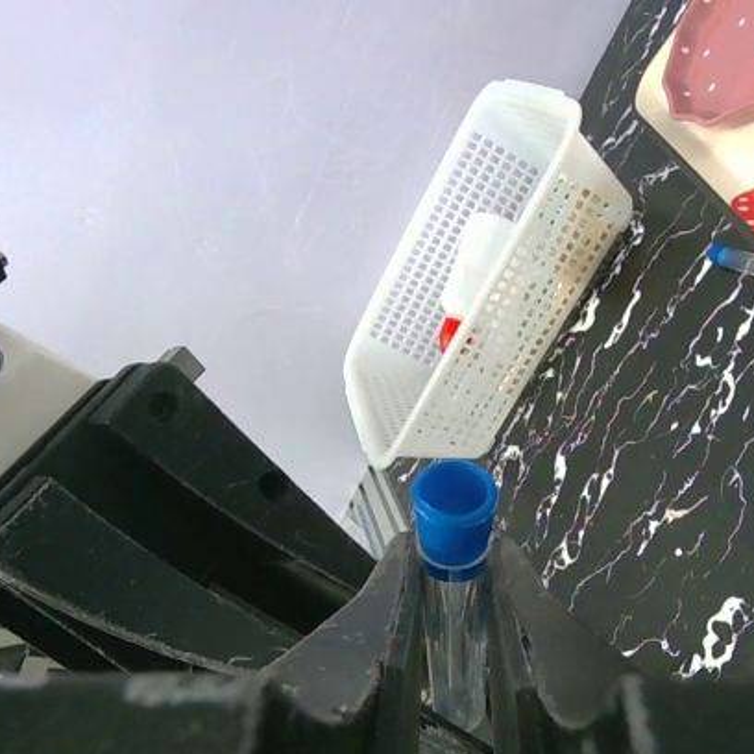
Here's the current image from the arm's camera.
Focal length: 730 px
From the end effector fingertips to the clamped blue-capped test tube at (455, 494) it is 3.8 centimetres.
